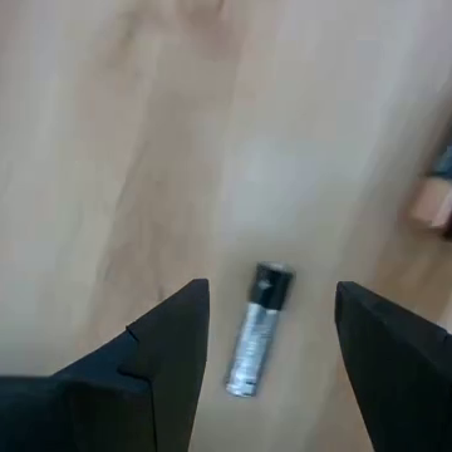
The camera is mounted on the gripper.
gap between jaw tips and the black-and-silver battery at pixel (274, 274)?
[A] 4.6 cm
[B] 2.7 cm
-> A
